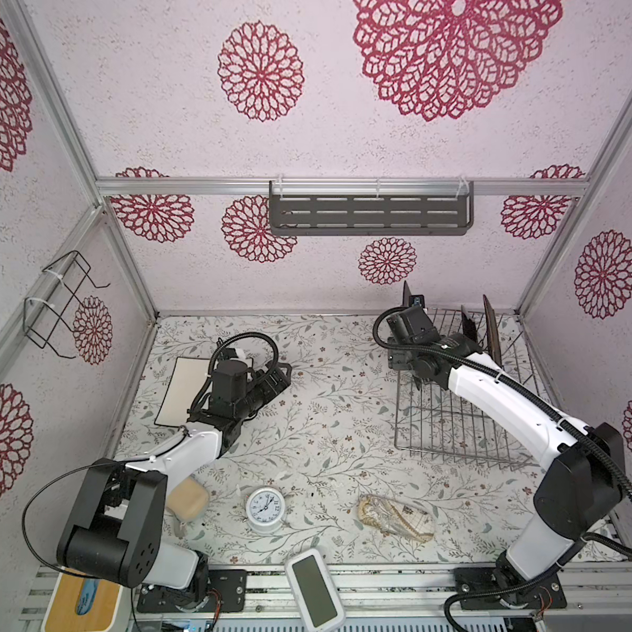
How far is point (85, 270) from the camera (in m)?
0.860
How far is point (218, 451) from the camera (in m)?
0.649
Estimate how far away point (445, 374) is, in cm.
59.0
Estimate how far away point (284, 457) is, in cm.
93.7
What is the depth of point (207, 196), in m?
0.979
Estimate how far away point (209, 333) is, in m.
1.188
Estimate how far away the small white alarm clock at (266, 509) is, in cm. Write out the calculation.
Edge pixels: (249, 493), (282, 525)
Physical size ~ 9.6 cm
Size in pixels = sqrt((282 - 249)**2 + (525 - 493)**2) = 46 px
Focal length ~ 390 px
Distance = focal length * physical size / size in pixels = 390 * 9.6 / 46 = 81.4 cm
